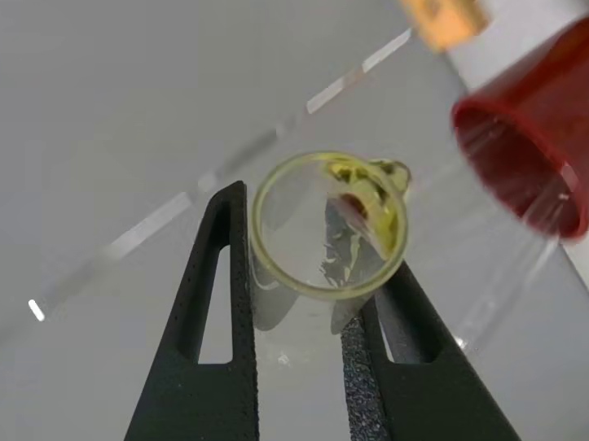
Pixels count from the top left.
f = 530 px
Point <94, 137> sits 39.2 centimeters from the camera.
The camera sees point <8, 58> at a depth of 36.9 centimeters.
The camera is separated from point <538, 425> by 52.4 centimeters.
By my estimate, point <52, 399> is 42.1 centimeters from the camera.
In this photo, of point <483, 108> and point <215, 175>, the more distant one is point <215, 175>.
The distance between the lens and point <402, 63> is 43.3 centimeters.
The distance of point <52, 399> from point <483, 108> is about 39.1 centimeters.
